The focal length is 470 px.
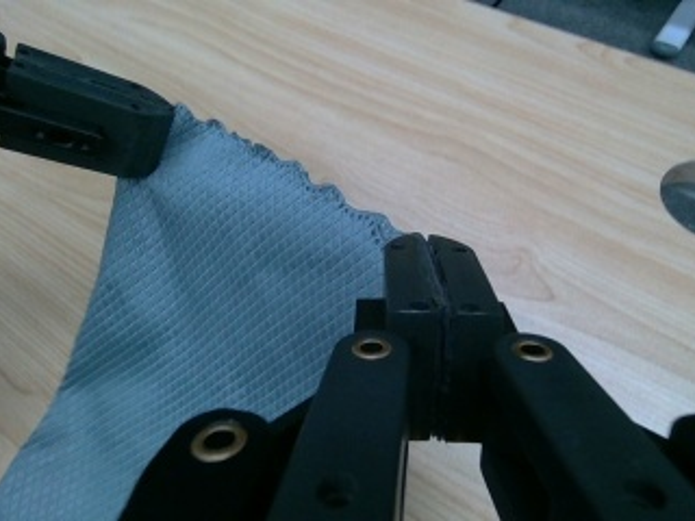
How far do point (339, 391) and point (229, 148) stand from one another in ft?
0.311

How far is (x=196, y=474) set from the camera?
0.053 meters

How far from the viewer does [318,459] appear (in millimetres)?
51

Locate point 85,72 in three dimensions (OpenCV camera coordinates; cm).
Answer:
(-7.5, -5.4, 14.1)

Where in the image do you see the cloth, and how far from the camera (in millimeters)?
(220, 315), 139 millimeters

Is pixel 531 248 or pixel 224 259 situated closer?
pixel 224 259

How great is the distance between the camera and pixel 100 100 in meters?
0.134

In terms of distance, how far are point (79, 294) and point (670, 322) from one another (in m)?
0.266

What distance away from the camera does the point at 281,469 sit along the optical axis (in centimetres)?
5.9

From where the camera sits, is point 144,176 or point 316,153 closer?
point 144,176

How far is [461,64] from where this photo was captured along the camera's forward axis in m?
0.282

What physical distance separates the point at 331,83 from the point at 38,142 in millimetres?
187

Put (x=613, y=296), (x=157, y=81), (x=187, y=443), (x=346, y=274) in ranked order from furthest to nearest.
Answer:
1. (x=157, y=81)
2. (x=613, y=296)
3. (x=346, y=274)
4. (x=187, y=443)

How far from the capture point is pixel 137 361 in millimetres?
160

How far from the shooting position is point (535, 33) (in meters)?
0.288

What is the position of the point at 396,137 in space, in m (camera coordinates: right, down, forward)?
(0.027, -0.068, 0.259)

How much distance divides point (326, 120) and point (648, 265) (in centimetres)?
18.2

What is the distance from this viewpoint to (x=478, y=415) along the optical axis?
0.257ft
